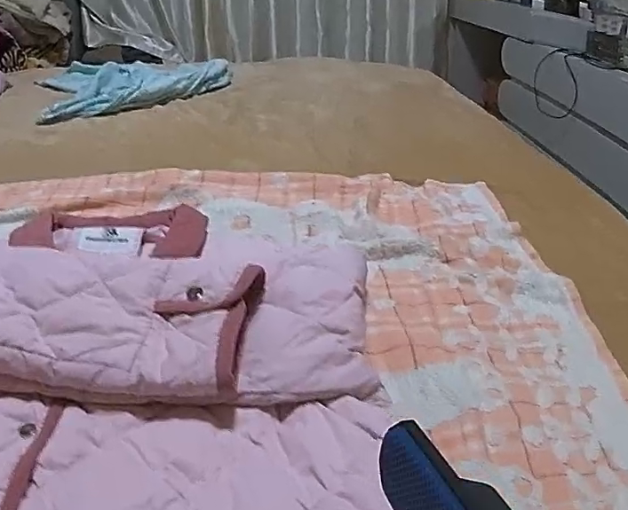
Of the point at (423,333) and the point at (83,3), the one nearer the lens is the point at (423,333).
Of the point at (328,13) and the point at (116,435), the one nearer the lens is the point at (116,435).
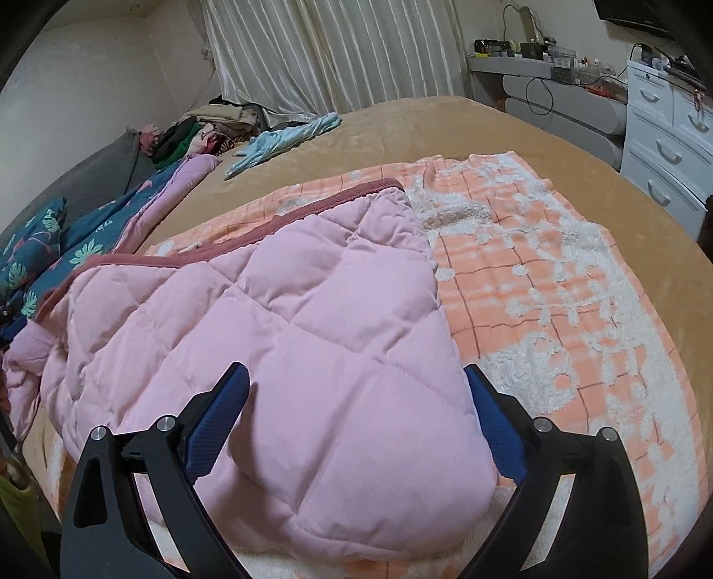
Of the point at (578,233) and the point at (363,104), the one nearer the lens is the point at (578,233).
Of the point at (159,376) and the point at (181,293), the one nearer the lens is the point at (159,376).
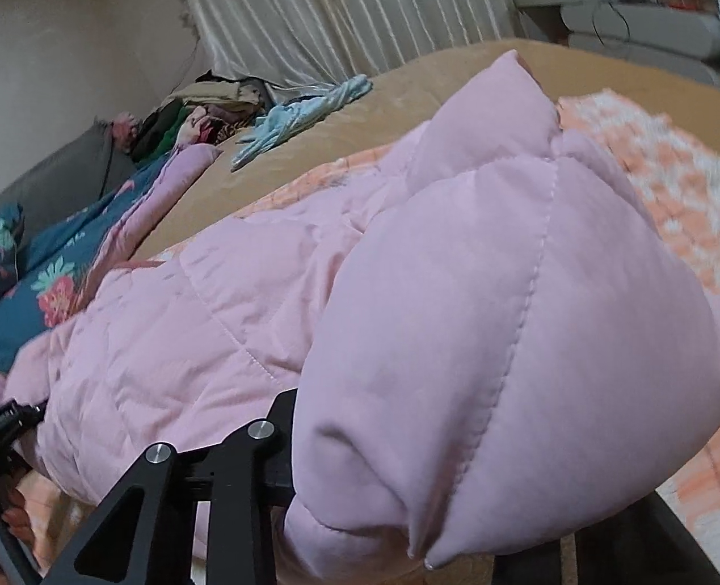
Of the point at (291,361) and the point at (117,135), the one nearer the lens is the point at (291,361).
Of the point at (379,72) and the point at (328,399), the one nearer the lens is the point at (328,399).
